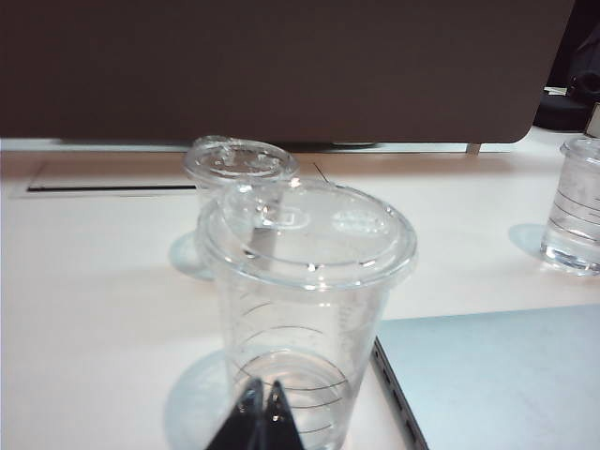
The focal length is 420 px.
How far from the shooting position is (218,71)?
587 millimetres

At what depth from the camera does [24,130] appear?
569mm

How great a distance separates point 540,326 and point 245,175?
0.26 meters

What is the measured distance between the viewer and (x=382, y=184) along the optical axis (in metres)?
0.63

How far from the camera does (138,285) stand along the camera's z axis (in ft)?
1.22

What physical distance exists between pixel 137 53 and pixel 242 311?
49.5 cm

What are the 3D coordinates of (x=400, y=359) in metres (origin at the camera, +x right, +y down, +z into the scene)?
(0.063, 0.091, 0.291)

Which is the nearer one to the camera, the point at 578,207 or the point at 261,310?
the point at 261,310

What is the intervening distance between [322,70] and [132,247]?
374 mm

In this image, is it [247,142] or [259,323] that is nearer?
[259,323]

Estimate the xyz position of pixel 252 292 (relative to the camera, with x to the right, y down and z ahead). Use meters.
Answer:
(-0.021, 0.025, 0.159)

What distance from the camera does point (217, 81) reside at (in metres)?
0.59

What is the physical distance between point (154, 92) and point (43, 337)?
379mm

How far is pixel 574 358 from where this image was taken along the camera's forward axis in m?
0.31

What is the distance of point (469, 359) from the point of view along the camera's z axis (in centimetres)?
29.7

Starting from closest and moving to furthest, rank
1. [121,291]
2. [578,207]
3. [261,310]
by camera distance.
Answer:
[261,310], [121,291], [578,207]

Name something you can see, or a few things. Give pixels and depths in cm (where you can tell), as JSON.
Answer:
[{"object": "labelled cup", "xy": [239, 169], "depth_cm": 33.8}, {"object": "coffee cup", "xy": [305, 309]}]

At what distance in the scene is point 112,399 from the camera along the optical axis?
269 millimetres
